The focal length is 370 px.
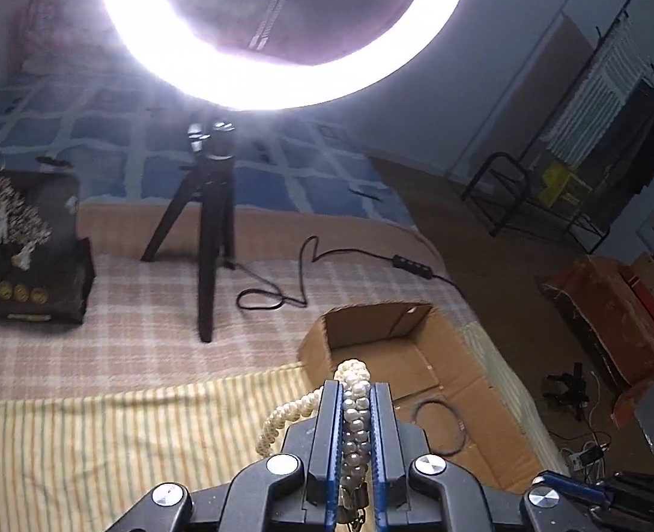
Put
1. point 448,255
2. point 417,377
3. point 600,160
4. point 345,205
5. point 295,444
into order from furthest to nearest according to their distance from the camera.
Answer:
1. point 600,160
2. point 448,255
3. point 345,205
4. point 417,377
5. point 295,444

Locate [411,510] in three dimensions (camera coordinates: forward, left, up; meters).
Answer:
(0.064, -0.017, -0.051)

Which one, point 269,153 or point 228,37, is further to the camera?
point 269,153

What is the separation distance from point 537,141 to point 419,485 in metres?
1.962

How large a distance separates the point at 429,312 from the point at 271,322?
0.604 ft

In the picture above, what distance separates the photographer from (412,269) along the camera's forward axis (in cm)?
57.4

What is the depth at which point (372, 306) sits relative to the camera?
0.376 m

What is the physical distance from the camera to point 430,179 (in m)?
2.020

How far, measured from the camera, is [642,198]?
7.582ft

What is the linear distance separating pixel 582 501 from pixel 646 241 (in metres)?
3.327

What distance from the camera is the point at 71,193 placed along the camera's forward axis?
23.1cm

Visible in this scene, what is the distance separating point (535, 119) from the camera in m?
1.967

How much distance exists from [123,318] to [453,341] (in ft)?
1.164

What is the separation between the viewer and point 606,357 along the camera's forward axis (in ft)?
4.173

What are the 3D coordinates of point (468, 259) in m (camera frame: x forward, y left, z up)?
(1.477, -0.590, 0.035)

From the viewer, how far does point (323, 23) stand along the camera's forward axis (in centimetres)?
22.8

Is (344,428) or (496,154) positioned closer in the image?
(344,428)

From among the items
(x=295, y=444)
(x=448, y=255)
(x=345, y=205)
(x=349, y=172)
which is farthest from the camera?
(x=448, y=255)

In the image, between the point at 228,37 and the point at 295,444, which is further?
the point at 228,37

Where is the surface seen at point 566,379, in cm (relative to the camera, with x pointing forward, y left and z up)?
(103.9, -82.2, -37.6)

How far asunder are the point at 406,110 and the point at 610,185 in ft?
4.512

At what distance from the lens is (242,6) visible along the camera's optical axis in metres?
0.198

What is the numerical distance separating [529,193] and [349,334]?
1.830 m
